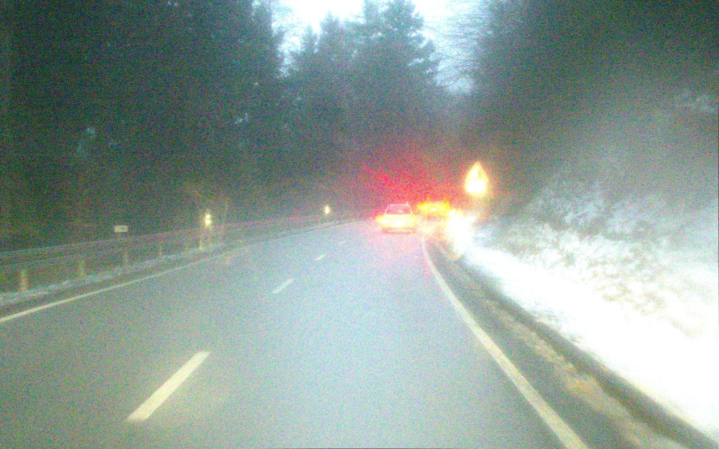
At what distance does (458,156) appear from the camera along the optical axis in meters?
45.5

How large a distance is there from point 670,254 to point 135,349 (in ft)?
25.6

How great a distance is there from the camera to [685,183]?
19.1m

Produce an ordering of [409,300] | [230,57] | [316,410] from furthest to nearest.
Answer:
[230,57], [409,300], [316,410]

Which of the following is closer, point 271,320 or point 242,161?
point 271,320

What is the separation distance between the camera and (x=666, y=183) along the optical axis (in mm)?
19276

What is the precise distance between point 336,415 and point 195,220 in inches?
1533

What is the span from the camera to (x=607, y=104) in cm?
3436

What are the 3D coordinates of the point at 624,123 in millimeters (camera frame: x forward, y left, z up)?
(29267, -6107, 2185)

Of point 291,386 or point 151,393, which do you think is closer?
point 151,393

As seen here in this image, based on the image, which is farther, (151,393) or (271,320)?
(271,320)

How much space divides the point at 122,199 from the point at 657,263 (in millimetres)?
34687

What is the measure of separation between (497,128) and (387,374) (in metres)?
34.7

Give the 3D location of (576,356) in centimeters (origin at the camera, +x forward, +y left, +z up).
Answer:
(1244, -213, -131)

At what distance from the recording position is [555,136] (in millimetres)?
45051

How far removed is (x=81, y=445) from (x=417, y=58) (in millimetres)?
38198

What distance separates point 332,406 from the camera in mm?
9530

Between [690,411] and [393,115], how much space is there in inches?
1462

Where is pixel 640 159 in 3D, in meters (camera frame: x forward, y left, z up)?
(22.72, -5.02, 1.07)

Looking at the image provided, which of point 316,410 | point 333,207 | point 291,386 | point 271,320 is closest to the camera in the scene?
point 316,410

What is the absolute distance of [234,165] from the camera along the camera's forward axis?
6249 cm

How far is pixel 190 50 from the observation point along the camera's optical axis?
48.0 m

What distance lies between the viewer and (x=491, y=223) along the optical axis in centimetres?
4540
